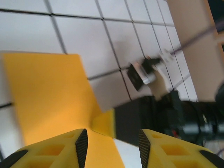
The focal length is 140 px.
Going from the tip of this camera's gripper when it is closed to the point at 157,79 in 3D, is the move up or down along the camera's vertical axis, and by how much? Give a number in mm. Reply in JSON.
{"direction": "up", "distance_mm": 42}

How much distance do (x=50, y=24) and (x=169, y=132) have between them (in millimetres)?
199

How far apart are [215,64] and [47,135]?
63.3 cm

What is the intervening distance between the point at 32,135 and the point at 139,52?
266 millimetres

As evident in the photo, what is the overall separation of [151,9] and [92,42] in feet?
0.956

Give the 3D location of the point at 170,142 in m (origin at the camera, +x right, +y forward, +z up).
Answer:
(0.031, 0.072, -0.030)

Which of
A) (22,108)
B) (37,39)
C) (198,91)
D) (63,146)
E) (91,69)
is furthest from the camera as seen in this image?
(198,91)

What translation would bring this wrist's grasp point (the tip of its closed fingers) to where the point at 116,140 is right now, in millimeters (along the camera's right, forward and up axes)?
(7, 129, -56)

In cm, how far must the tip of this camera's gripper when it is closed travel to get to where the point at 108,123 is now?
7.2

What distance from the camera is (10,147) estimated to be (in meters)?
0.131

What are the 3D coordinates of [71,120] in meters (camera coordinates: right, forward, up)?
(-0.051, 0.176, -0.046)

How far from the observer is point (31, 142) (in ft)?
0.468

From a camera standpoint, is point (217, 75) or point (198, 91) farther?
point (198, 91)

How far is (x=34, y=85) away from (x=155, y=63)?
159 mm

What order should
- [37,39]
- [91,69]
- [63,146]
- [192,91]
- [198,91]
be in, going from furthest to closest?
[198,91]
[192,91]
[91,69]
[37,39]
[63,146]

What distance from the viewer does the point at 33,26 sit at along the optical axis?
169 mm

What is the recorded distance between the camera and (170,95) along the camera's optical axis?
15.4 centimetres

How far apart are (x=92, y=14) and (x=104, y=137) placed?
0.677ft

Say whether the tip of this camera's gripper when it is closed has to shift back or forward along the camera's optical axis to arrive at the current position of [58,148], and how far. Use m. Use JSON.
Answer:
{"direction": "back", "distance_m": 0.022}

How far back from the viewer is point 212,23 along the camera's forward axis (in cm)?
51.4

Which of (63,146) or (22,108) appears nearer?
(63,146)

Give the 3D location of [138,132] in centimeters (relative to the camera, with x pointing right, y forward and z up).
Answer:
(3.1, 15.8, -5.5)

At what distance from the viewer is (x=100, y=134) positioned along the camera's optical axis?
0.196m

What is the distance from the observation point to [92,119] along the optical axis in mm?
196

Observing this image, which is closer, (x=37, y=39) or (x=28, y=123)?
(x=28, y=123)

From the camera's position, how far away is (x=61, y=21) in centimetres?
19.8

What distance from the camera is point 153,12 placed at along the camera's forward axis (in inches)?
16.81
